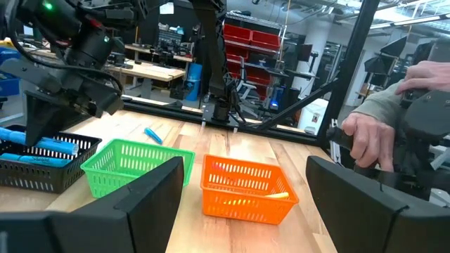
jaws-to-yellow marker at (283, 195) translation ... Right 8.2 cm, down 17.4 cm, forward 21.5 cm
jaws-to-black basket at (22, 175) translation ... Left 29.7 cm, down 11.4 cm, forward 17.7 cm
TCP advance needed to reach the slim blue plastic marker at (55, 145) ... 22.7 cm
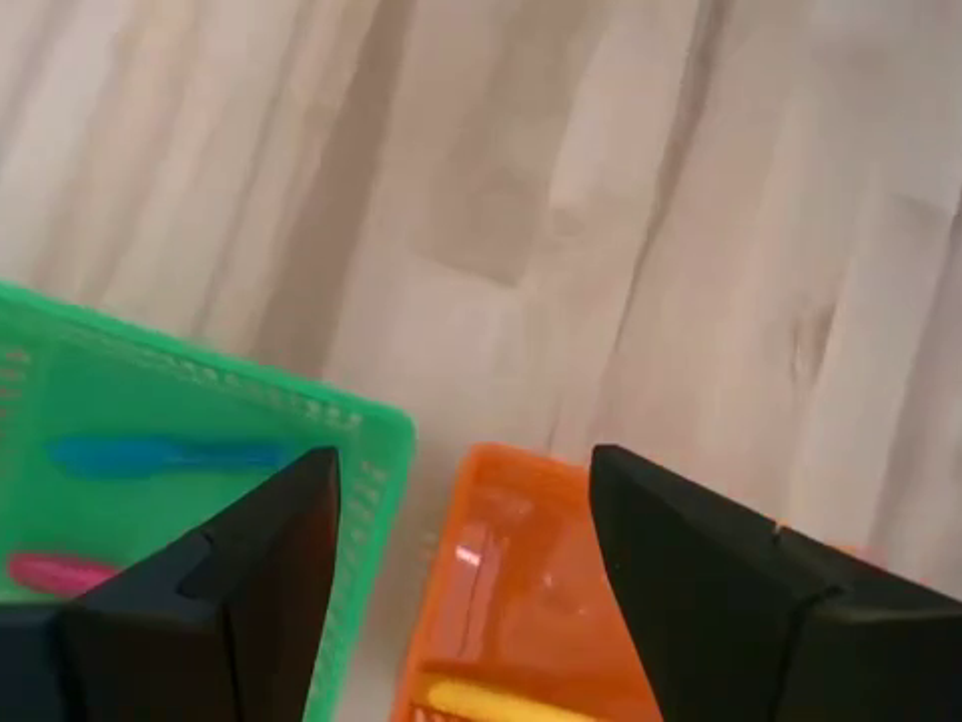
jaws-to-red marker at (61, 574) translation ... Left 13.6 cm, down 9.3 cm, forward 9.5 cm
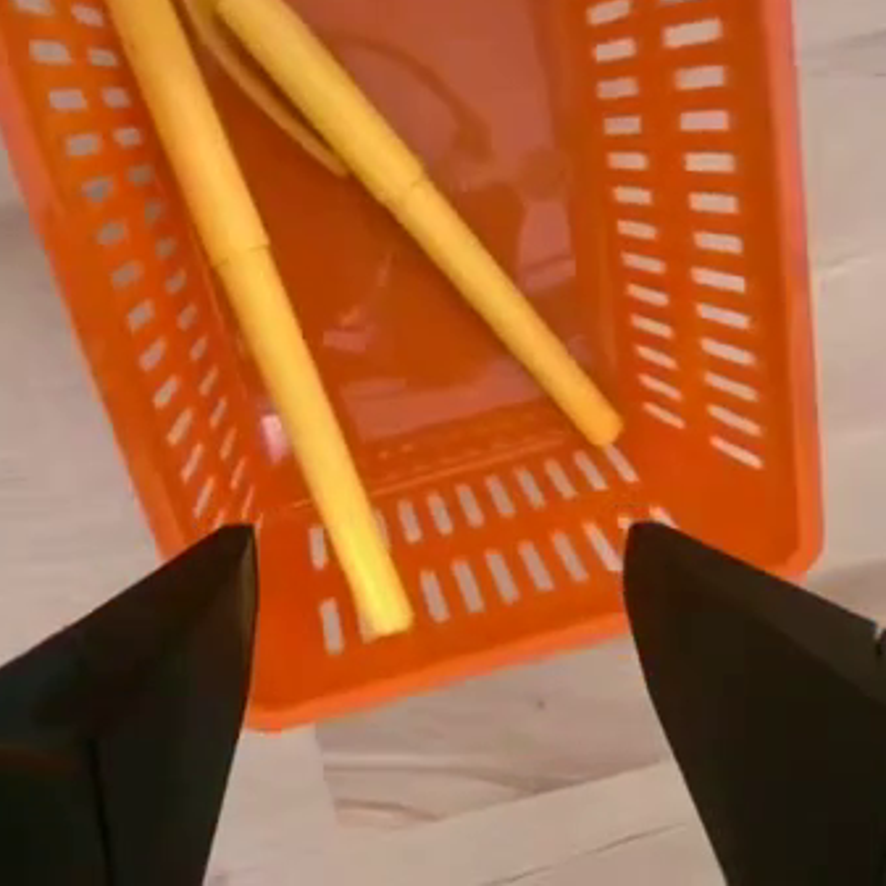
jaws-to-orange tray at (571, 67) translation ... Right 3.1 cm, up 6.5 cm, forward 9.6 cm
